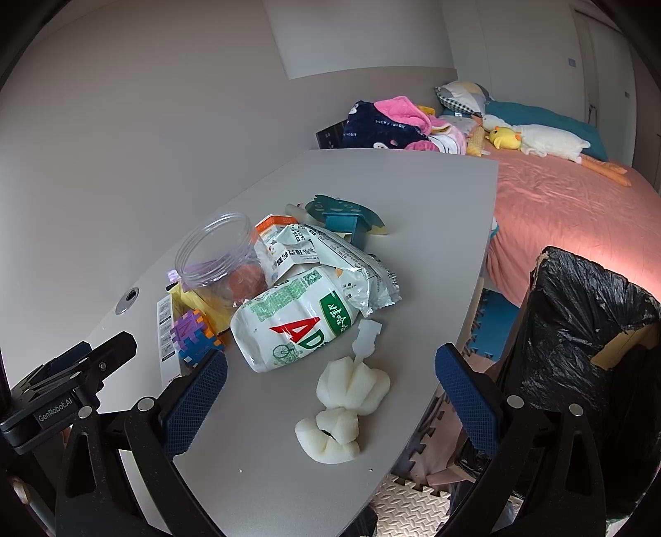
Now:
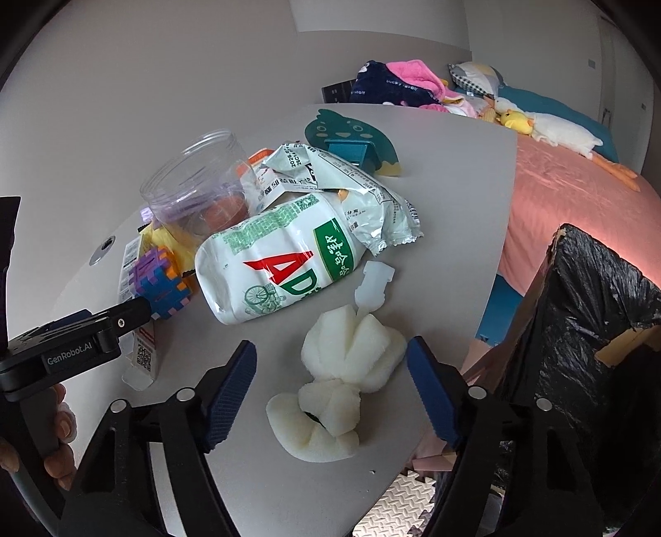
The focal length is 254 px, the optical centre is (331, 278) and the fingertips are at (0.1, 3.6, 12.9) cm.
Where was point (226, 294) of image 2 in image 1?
[258, 351]
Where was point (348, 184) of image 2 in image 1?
[342, 264]
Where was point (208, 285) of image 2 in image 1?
[244, 346]
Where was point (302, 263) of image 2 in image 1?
[312, 326]
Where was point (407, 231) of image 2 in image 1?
[389, 297]
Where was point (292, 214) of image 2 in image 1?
[302, 288]
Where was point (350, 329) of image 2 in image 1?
[349, 373]
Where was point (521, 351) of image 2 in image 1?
[502, 374]
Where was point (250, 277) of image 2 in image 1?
[275, 339]
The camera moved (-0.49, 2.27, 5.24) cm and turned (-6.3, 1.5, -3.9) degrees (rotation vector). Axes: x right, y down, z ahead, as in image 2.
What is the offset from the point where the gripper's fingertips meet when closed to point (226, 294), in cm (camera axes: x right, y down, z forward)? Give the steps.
Same point in image 1: (258, 351)
Lens distortion: small
Without the rotation = (258, 351) rotated by (6.3, -1.5, 3.9) degrees = (249, 317)
Parallax in x = 249 − 226 = 23 px
Pixels from centre = 249 − 331 = -82 px
Depth = (focal length × move right − pixels from centre × move ahead) ÷ parallax = (254 × (-0.49) − (-82) × 5.24) ÷ 23 = (-124.46 − (-429.68)) ÷ 23 = 305.22 ÷ 23 = 13.3 cm
Right of the camera ≈ -5.8 cm
Down from the camera ≈ 0.9 cm
From the fingertips = (right, down, depth) − fingertips = (-5.8, 0.9, 13.3) − (0.1, 3.6, 12.9) = (-5.9, -2.7, 0.4) cm
Between the fingers? no
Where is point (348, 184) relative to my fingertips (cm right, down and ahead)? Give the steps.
Same point in image 1: (342, 264)
Lens distortion: too large to triangulate
Estimated depth ≈ 13.7 cm
Right of the camera ≈ 1.0 cm
Down from the camera ≈ -5.3 cm
From the fingertips = (right, down, depth) − fingertips = (1.0, -5.3, 13.7) − (0.1, 3.6, 12.9) = (0.9, -8.9, 0.8) cm
Between the fingers? no
